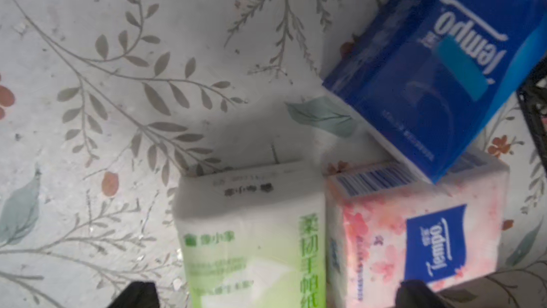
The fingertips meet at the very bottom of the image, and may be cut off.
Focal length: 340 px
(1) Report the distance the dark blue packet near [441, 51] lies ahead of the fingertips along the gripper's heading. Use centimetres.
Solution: 4.4 centimetres
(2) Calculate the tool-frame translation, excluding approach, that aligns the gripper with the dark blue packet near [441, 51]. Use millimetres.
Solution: Right 56 millimetres, up 53 millimetres
